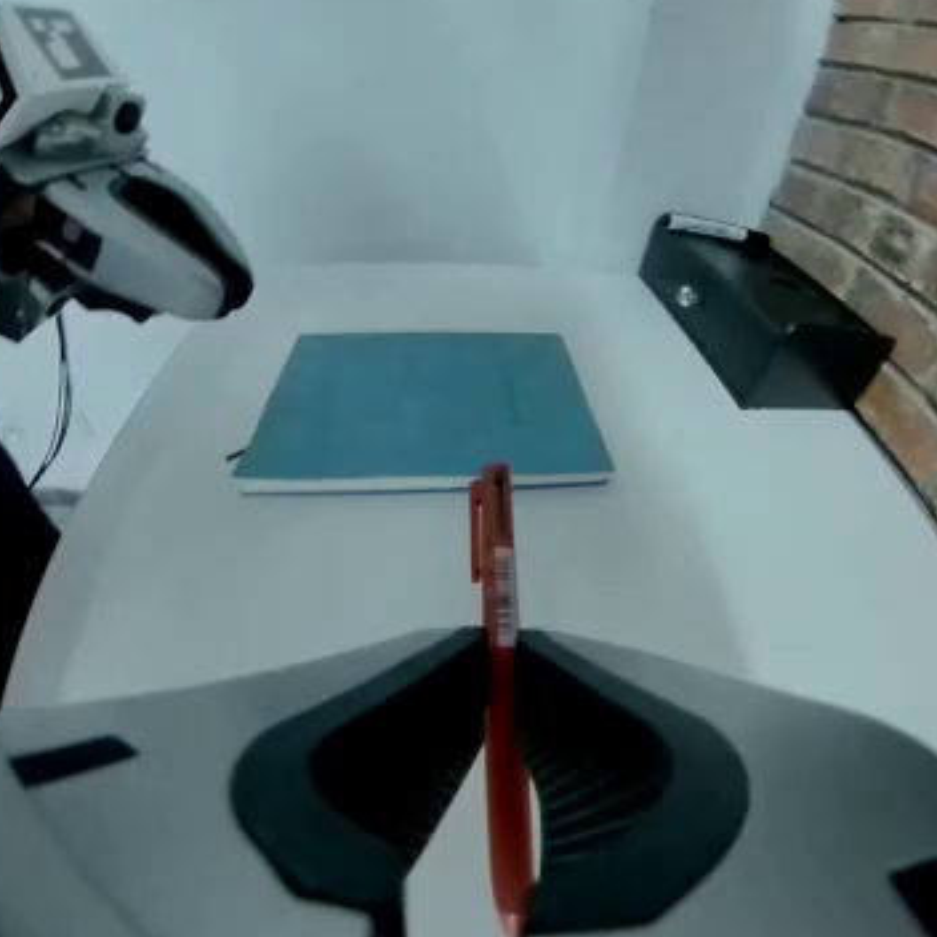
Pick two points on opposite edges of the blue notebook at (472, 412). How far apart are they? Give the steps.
True size ≈ 21.2 cm
Edge pixels: (262, 412), (589, 412)
Size in pixels = 589 - 262 = 327 px
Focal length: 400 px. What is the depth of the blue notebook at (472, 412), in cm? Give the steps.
Depth = focal length × true size / size in pixels = 400 × 21.2 / 327 = 25.9 cm
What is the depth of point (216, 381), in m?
0.268
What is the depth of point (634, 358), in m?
0.330
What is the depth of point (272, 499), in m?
0.205
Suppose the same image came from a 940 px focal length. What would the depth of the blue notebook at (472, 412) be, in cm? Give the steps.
Depth = focal length × true size / size in pixels = 940 × 21.2 / 327 = 60.9 cm
